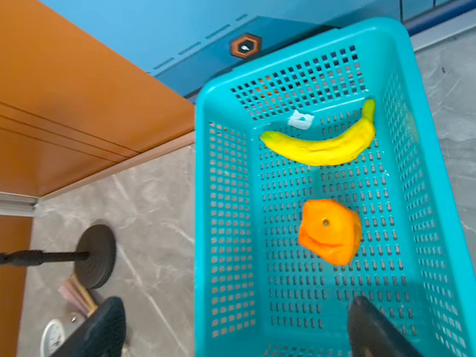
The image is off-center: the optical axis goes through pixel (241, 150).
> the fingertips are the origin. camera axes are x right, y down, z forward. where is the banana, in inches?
[5.0, -1.8, 10.4]
